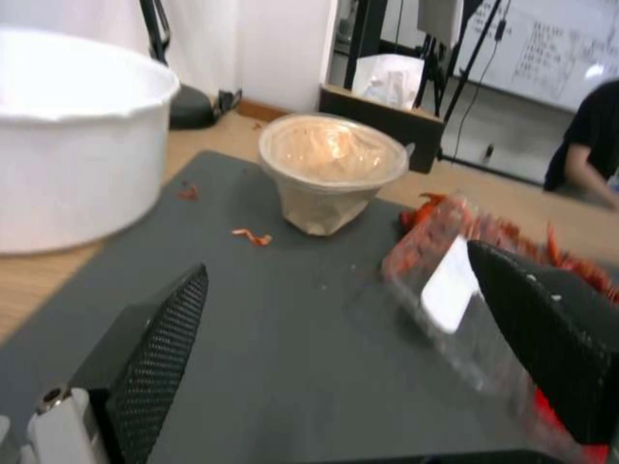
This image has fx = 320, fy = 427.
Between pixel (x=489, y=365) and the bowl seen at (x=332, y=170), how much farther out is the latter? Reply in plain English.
18.3 centimeters farther.
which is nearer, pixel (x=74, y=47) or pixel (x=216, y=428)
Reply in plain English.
Pixel (x=216, y=428), by the look of it.
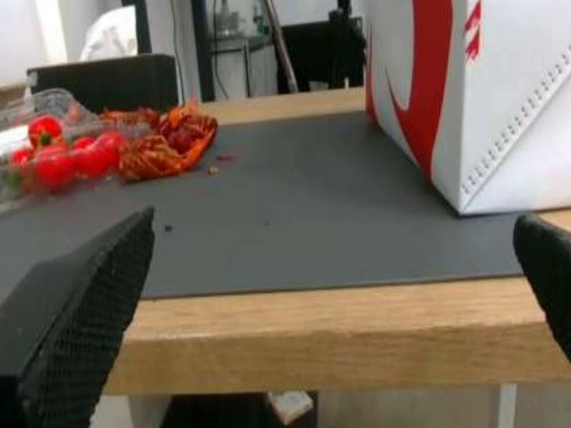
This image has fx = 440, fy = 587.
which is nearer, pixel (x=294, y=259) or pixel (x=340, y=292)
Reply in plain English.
Pixel (x=340, y=292), by the look of it.
